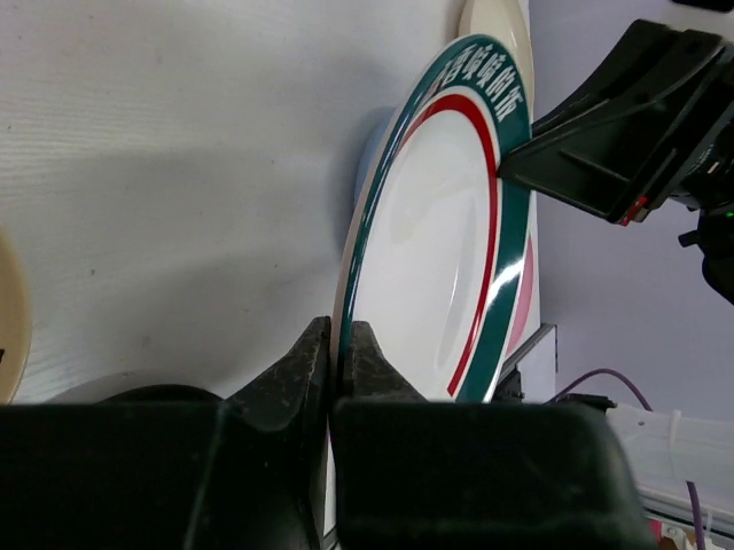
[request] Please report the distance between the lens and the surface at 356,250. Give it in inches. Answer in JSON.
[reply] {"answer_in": 5}
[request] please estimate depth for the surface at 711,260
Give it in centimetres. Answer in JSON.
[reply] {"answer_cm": 31}
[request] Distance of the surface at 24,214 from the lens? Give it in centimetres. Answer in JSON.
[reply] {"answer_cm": 19}
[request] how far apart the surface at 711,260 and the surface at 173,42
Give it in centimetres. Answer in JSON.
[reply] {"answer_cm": 37}
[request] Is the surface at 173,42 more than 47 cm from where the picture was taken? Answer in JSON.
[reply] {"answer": false}
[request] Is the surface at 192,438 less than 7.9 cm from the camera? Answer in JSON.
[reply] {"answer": true}
